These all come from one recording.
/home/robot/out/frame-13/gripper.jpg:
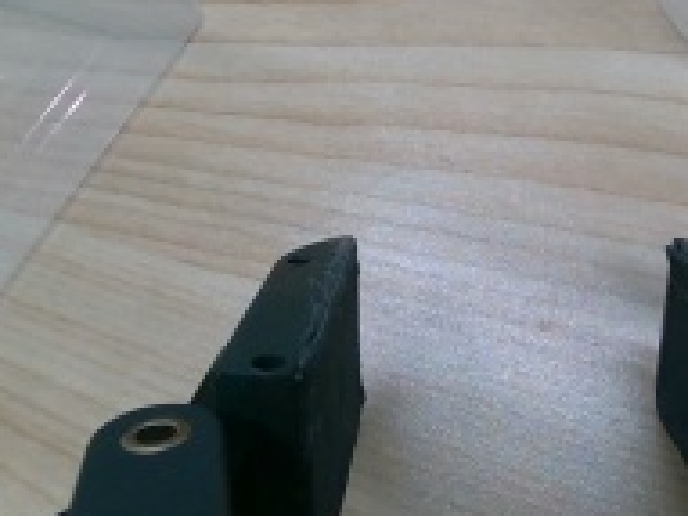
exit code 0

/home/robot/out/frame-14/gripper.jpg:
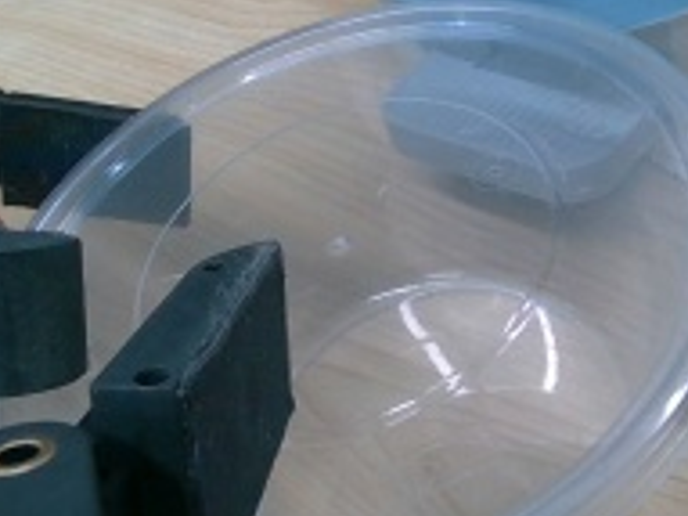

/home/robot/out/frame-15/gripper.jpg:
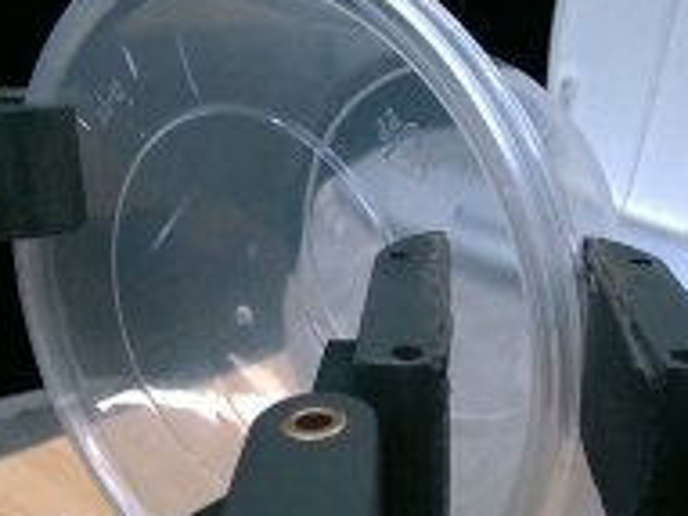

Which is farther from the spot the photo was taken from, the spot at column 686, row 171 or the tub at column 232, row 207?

The spot at column 686, row 171

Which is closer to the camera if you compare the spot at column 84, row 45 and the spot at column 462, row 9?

The spot at column 84, row 45

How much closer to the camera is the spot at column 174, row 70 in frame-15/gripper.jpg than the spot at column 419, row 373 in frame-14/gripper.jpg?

33 mm

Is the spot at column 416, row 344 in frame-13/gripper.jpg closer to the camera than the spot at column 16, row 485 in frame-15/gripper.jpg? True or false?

True

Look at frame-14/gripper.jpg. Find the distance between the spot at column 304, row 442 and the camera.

179 mm

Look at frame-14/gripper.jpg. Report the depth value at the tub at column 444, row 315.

184 mm

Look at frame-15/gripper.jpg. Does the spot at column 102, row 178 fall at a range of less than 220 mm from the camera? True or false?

True

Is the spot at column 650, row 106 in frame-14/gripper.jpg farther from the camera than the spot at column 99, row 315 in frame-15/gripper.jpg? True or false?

False

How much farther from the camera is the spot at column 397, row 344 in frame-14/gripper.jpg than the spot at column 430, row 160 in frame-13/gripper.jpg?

53 mm

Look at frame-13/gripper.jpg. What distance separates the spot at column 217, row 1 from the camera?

163 mm

